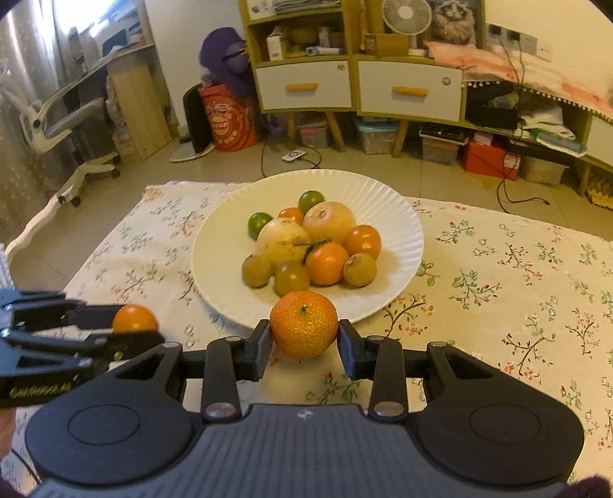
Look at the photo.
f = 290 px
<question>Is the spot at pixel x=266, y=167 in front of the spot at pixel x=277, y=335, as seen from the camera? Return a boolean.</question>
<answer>False</answer>
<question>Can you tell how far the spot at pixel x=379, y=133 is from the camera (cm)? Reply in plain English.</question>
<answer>The camera sees the spot at pixel x=379, y=133 at a depth of 99.1 cm.</answer>
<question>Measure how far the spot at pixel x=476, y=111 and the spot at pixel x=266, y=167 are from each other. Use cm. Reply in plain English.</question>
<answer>The direct distance between the spot at pixel x=476, y=111 and the spot at pixel x=266, y=167 works out to 82.5 cm.</answer>
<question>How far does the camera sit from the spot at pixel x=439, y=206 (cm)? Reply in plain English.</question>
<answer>The spot at pixel x=439, y=206 is at a depth of 30.5 cm.</answer>
